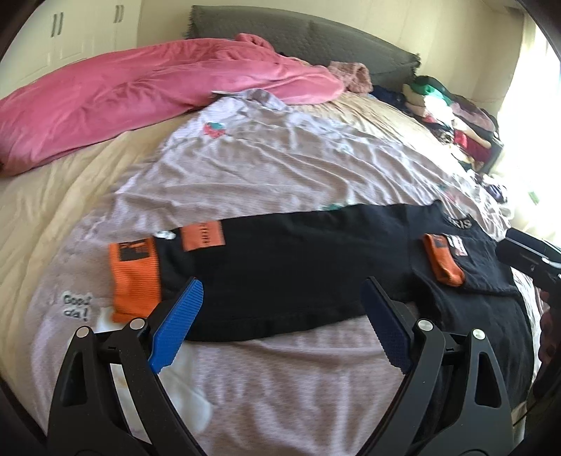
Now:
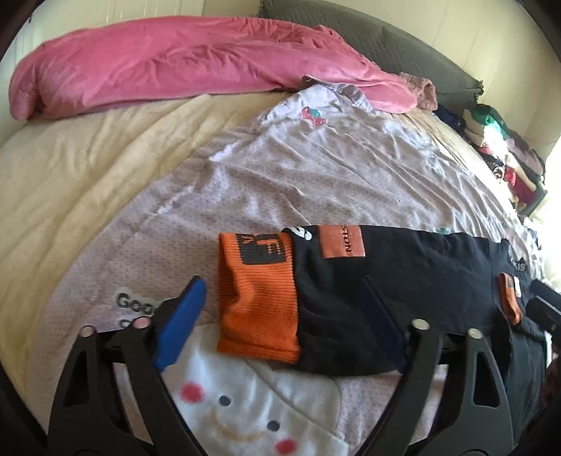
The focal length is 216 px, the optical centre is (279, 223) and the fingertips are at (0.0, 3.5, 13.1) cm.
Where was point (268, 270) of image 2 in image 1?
[137, 263]
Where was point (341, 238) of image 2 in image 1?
[199, 233]
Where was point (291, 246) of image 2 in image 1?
[154, 245]
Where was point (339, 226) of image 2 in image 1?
[199, 224]
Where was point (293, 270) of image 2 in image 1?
[156, 262]
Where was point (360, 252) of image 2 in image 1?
[219, 241]
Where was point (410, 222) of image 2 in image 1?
[284, 206]
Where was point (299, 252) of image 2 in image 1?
[161, 248]
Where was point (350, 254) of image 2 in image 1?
[207, 244]
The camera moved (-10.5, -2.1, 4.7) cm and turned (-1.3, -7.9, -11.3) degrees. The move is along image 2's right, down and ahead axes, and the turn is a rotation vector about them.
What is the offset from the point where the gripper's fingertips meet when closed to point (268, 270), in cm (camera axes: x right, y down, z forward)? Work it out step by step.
In image 1: (137, 263)
Lens distortion: too large to triangulate
Estimated depth ≈ 13.5 cm
Right of the camera = (x − centre x) × depth / focal length = (268 − 279) × 13.5 / 216 = -0.7 cm
Down from the camera = (y − centre y) × depth / focal length = (270 − 223) × 13.5 / 216 = 2.9 cm
Offset = (right, down, depth) − fingertips = (-0.7, 2.9, 13.5) − (0.0, 3.5, 13.1) = (-0.7, -0.6, 0.4) cm
Between the fingers? maybe
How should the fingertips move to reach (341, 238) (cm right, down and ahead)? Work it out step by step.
In image 1: (199, 233)
Lens distortion: small
With the camera's turn undone = (199, 233) rotated by (1.3, 7.9, 11.3) degrees = (231, 215)
Disparity in x = 231 − 341 = -110 px
Pixels from centre = 231 − 279 = -48 px
Depth = (focal length × move right − pixels from centre × move ahead) / disparity = (216 × (-10.5) − (-48) × 4.7) / (-110) = (-2268 − (-225.6)) / (-110) = -2042.4 / (-110) = 18.6 cm
Right of the camera = (x − centre x) × depth / focal length = (341 − 279) × 18.6 / 216 = 5.3 cm
Down from the camera = (y − centre y) × depth / focal length = (238 − 223) × 18.6 / 216 = 1.3 cm
Offset = (right, down, depth) − fingertips = (5.3, 1.3, 18.6) − (0.0, 3.5, 13.1) = (5.3, -2.2, 5.5) cm
Between the fingers? no
